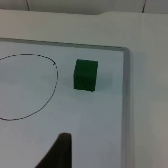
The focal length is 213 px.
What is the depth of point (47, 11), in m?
0.765
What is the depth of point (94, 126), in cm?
42.5
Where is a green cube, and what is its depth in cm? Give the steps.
Position in the image: (86, 74)
Opposite edges: (83, 90), (86, 60)
Size in the image = sqrt((86 - 83)^2 + (90 - 60)^2) = 30 px
True size: about 6.8 cm
Distance from the camera = focal length * true size / size in the image = 213 * 6.8 / 30 = 48.3 cm
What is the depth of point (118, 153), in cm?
38.8
